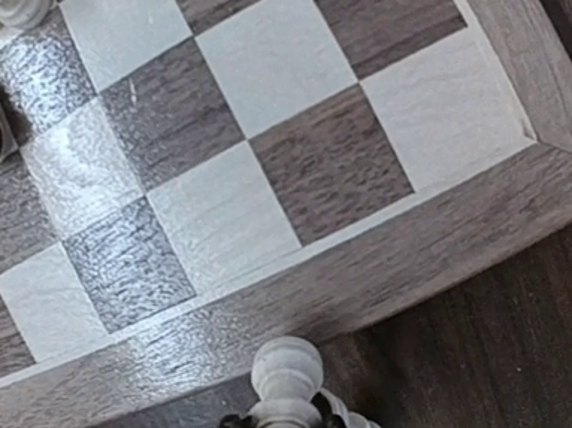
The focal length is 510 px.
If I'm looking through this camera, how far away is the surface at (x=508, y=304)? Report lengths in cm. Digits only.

14.4

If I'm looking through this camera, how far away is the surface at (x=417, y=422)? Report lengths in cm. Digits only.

15.4

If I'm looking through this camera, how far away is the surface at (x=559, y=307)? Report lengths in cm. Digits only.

14.2

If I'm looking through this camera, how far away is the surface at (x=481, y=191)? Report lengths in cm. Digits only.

11.7

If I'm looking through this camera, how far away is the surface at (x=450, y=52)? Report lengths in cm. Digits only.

11.3

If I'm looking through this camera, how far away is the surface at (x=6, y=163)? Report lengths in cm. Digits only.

13.3

